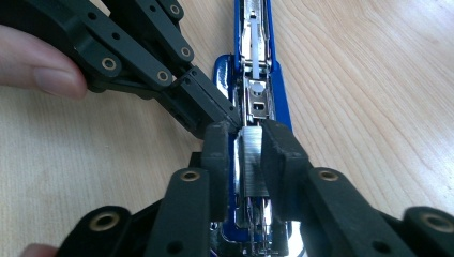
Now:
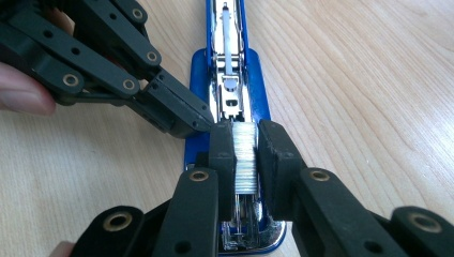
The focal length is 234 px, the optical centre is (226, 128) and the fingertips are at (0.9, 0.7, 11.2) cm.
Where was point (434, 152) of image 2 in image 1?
[451, 173]
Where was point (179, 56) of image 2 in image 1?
[201, 60]
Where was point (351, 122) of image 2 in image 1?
[370, 138]
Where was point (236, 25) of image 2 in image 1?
[263, 33]
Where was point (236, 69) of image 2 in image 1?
[261, 75]
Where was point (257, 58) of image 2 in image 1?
[279, 67]
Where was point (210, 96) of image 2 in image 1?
[234, 100]
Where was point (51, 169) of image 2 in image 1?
[62, 162]
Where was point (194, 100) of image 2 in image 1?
[222, 99]
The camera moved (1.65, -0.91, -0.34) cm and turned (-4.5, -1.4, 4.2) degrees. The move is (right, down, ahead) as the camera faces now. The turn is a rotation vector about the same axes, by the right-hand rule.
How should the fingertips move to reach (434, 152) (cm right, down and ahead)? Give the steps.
Same point in image 1: (451, 173)
Lens distortion: small
With the camera's turn undone = (451, 173) rotated by (4.5, 1.4, -4.2) degrees = (462, 138)
Parallax in x = 462 - 434 = 28 px
Pixels from centre = 462 - 226 = 236 px
Depth = (focal length × move right - pixels from centre × move ahead) / parallax = (234 × 1.65 - 236 × (-0.34)) / 28 = (386.1 - (-80.24)) / 28 = 466.34 / 28 = 16.7 cm
Right of the camera ≈ 15.0 cm
Down from the camera ≈ 1.8 cm
Offset = (right, down, depth) - fingertips = (15.0, 1.8, 16.7) - (0.9, 0.7, 11.2) = (14.1, 1.1, 5.5) cm
Between the fingers? no
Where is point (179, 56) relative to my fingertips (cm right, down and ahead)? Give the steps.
Same point in image 1: (201, 60)
Lens distortion: small
With the camera's turn undone = (201, 60) rotated by (4.5, 1.4, -4.2) degrees = (200, 42)
Parallax in x = 200 - 179 = 21 px
Pixels from centre = 200 - 226 = -26 px
Depth = (focal length × move right - pixels from centre × move ahead) / parallax = (234 × 1.65 - (-26) × (-0.34)) / 21 = (386.1 - 8.84) / 21 = 377.26 / 21 = 18.0 cm
Right of the camera = (x - centre x) × depth / focal length = (179 - 226) × 18.0 / 234 = -3.6 cm
Down from the camera = (y - centre y) × depth / focal length = (56 - 128) × 18.0 / 234 = -5.5 cm
Offset = (right, down, depth) - fingertips = (-3.6, -5.5, 18.0) - (0.9, 0.7, 11.2) = (-4.5, -6.2, 6.8) cm
Between the fingers? no
